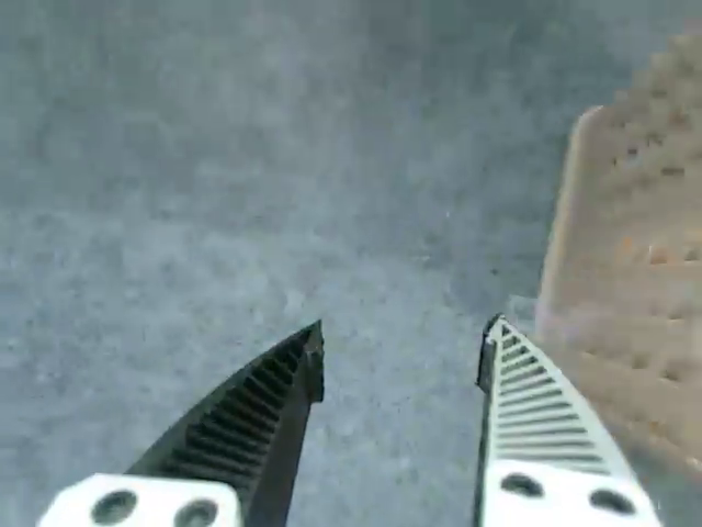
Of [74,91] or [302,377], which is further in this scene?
[74,91]

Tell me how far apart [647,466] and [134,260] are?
0.268 metres

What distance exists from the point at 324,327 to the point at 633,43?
0.207m

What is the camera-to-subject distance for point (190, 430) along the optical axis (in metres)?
0.091

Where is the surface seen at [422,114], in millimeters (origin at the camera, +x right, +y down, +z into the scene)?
(37, -74, 250)

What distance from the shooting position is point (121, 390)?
252 millimetres

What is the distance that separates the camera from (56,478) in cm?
25.1

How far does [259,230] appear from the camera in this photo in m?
0.252

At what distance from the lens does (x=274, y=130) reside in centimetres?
25.5

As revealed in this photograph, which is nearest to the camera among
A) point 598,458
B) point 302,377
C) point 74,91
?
point 598,458

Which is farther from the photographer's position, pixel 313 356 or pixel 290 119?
pixel 290 119

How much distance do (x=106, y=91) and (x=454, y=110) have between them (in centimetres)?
18.2

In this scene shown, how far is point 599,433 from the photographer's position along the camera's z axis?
8.7 centimetres

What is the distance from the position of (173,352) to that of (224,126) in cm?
11.8

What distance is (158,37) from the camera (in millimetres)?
263

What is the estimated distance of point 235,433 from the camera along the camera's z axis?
3.67 inches

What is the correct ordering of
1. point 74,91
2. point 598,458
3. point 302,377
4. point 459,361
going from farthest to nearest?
1. point 74,91
2. point 459,361
3. point 302,377
4. point 598,458

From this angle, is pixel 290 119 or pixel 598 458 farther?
pixel 290 119

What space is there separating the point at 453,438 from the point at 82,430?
18.5cm

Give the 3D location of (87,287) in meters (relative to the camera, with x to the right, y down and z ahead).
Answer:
(-0.136, 0.013, 0.257)

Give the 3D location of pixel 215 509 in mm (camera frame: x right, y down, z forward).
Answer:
(-20, 36, 73)

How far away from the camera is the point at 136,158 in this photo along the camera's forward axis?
26.0 centimetres

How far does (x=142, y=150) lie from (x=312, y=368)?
0.188m
